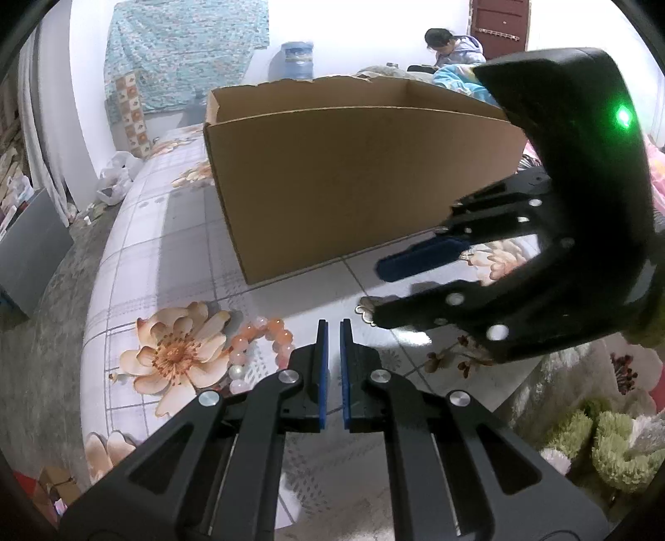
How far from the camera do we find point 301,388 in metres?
0.077

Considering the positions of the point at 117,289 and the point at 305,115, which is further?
the point at 117,289

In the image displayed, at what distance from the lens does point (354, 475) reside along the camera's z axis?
96 millimetres

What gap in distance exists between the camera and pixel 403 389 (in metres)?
0.072

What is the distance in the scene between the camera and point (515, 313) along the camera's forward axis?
81mm

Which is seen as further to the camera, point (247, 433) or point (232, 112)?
point (232, 112)

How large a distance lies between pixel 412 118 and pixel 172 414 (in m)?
0.224

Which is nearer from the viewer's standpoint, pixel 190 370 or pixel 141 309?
pixel 190 370

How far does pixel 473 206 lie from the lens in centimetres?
14.7

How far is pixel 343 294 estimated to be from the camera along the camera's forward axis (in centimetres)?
17.6

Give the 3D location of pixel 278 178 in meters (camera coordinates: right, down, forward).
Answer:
(-0.030, -0.046, 0.128)

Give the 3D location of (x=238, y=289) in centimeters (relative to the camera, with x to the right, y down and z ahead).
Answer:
(-6.9, 1.7, 17.5)

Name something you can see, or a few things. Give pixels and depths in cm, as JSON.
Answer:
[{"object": "open cardboard box", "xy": [353, 183], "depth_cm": 15.1}]

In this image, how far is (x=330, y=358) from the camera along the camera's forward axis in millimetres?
143

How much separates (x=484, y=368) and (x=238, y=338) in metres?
0.159

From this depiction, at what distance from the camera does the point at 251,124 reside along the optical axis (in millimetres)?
101

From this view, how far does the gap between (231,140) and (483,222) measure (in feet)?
0.468

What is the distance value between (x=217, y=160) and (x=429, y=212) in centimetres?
17.1
